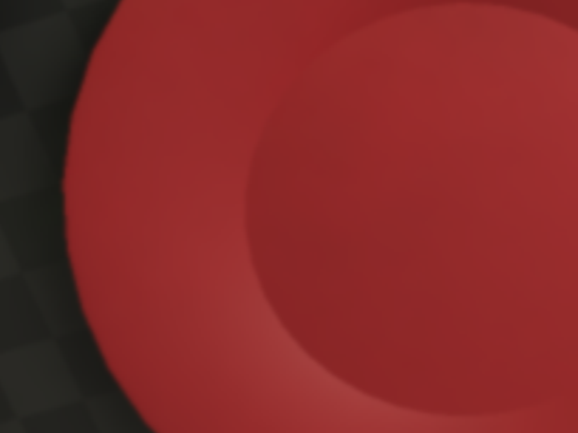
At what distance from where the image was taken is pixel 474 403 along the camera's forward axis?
1.084 ft

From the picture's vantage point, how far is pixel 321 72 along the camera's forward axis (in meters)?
0.30

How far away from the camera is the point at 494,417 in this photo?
0.33m

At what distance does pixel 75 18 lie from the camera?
1.020ft

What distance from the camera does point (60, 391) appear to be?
1.152 feet

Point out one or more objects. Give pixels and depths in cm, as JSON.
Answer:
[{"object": "plate", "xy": [466, 193], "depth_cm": 30.9}]

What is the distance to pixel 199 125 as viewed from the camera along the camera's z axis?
1.004 feet

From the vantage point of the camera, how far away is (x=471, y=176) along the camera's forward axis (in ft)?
1.01
